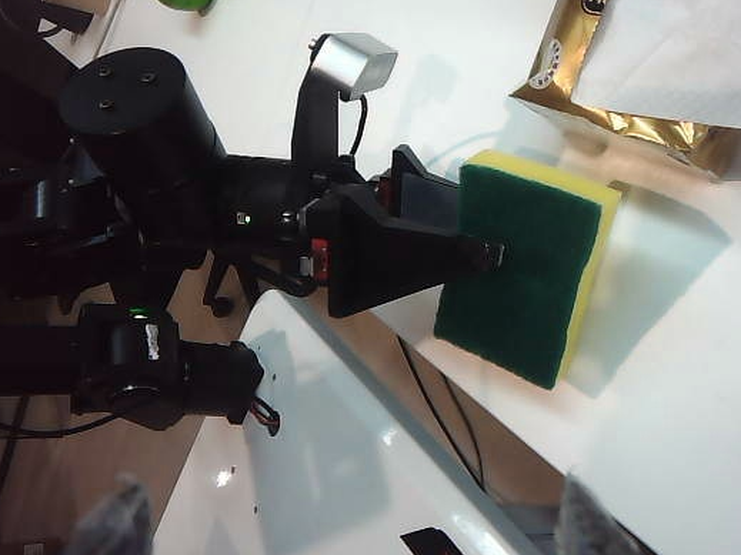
Operator: Quick sanity check: is the sponge closer than 10 cm to the end effector tips?
Robot: No
